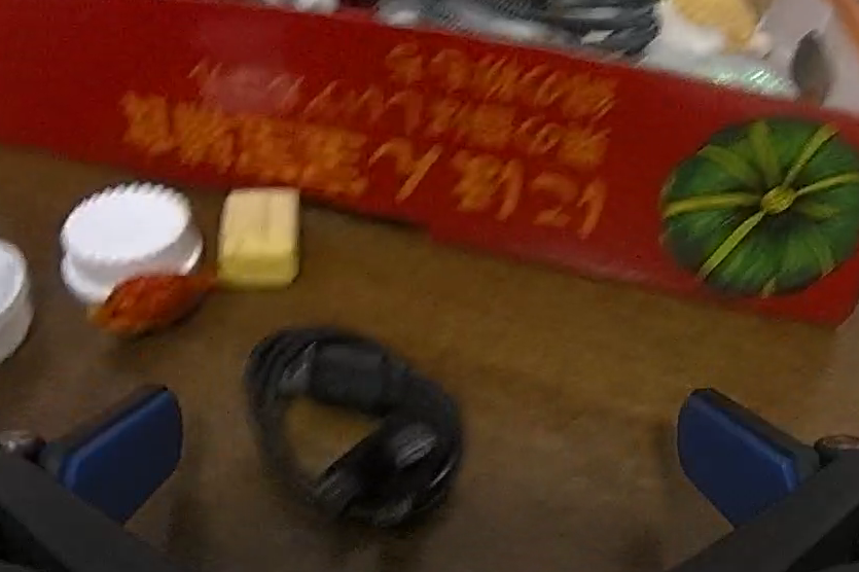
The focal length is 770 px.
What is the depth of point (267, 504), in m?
0.158
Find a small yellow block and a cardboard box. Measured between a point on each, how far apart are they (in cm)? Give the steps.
Small yellow block: at (262, 218), depth ≈ 22.5 cm
Cardboard box: at (582, 163), depth ≈ 20.6 cm
Offset in the image plane ≈ 9.3 cm
Depth offset = 22.5 − 20.6 = 1.9 cm
Total distance = √(offset in the image plane² + depth offset²) = √(9.3² + 1.9²) = 9.5 cm
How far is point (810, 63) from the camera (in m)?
0.289
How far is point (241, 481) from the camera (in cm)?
16.2
